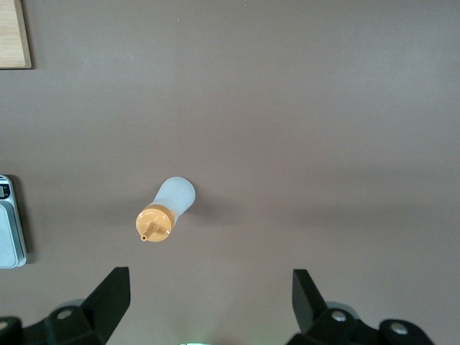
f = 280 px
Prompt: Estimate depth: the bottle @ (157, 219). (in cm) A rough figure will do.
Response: 40 cm

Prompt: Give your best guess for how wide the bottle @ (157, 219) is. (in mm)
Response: 46 mm

